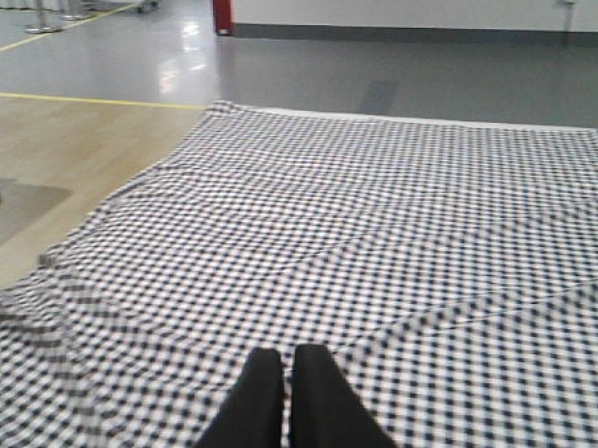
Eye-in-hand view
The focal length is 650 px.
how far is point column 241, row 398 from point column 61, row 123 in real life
138.5 inches
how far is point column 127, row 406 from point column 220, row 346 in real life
5.6 inches
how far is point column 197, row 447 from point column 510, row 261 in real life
39.9 inches
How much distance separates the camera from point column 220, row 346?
33.5 inches
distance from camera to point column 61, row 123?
132.1 inches
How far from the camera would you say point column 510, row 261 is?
40.7 inches
